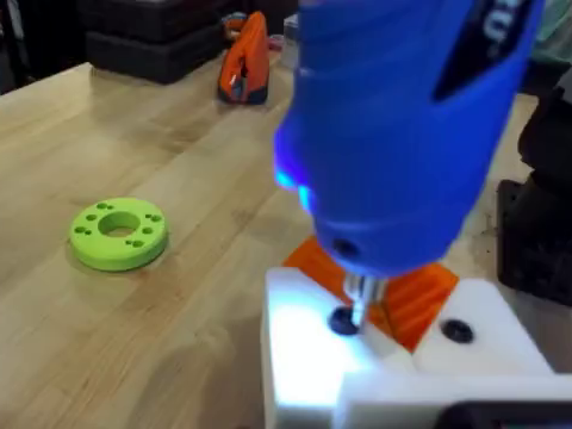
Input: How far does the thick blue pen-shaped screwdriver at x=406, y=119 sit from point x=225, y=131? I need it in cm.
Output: 53.3 cm
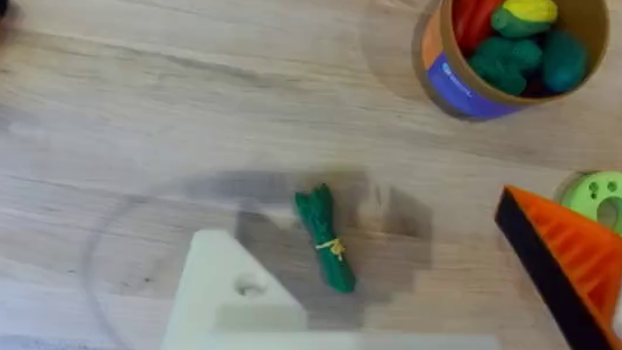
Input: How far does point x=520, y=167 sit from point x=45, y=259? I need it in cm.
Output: 46.5 cm
